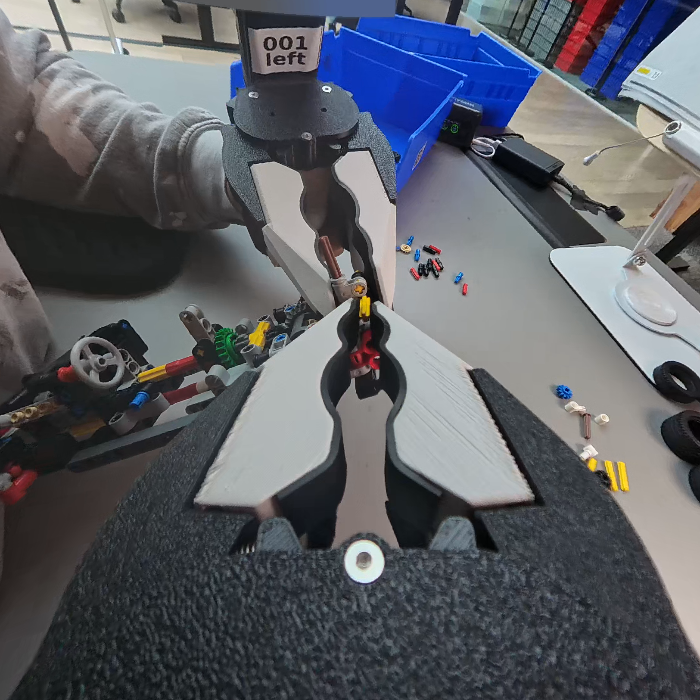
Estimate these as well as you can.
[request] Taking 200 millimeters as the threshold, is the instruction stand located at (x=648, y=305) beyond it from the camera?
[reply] yes
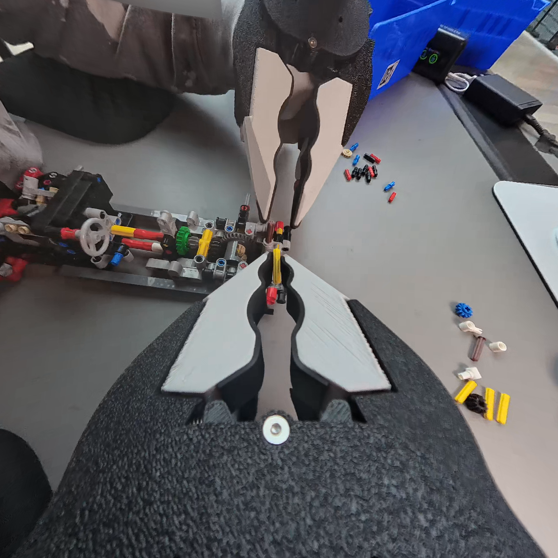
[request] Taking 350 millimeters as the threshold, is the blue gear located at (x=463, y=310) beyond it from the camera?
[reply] no
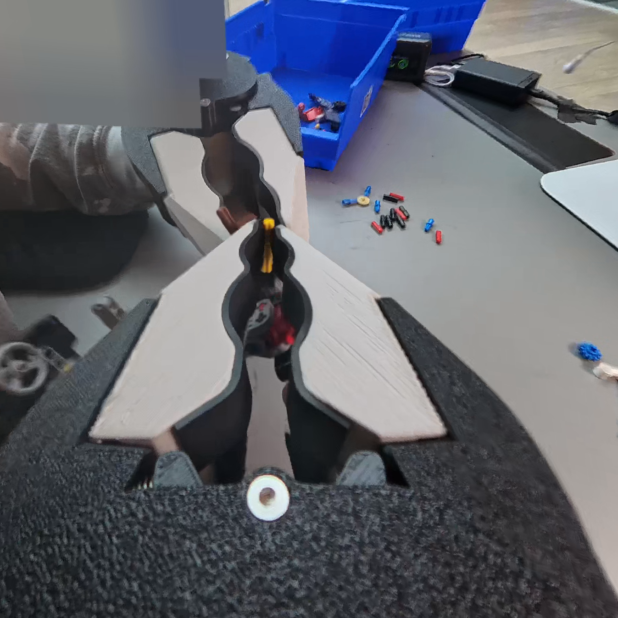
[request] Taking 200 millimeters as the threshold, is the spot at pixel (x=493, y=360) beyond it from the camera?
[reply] yes
